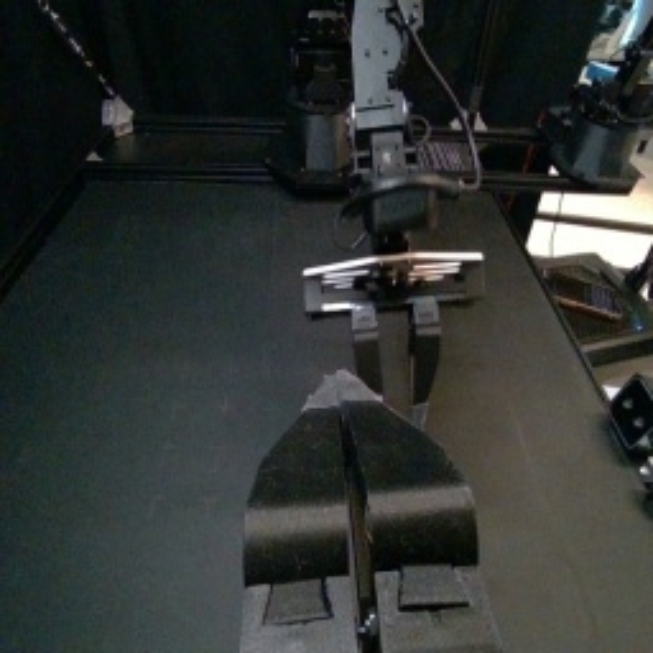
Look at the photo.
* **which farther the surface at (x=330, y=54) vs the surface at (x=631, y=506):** The surface at (x=330, y=54)
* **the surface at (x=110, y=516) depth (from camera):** 13.8 inches
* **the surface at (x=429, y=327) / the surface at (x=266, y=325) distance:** 9.4 inches
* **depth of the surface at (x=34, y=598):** 12.2 inches
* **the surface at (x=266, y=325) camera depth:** 19.6 inches
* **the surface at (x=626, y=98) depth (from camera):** 28.2 inches
